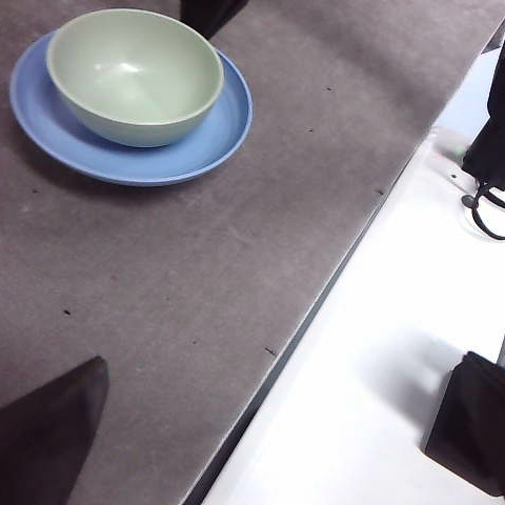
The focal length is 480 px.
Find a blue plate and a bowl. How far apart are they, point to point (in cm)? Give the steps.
Blue plate: at (45, 120), depth ~ 42.3 cm
Bowl: at (139, 78), depth ~ 46.3 cm
Gap in the image plane ~ 8.7 cm
Depth gap = 46.3 - 42.3 = 4.0 cm
Distance = sqrt(gap in the image plane**2 + depth gap**2) = sqrt(8.7**2 + 4.0**2) = 9.6 cm
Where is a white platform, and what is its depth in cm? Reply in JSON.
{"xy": [429, 291], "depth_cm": 44.8}
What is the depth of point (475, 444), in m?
0.36
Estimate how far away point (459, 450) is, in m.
0.36
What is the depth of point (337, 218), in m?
0.47
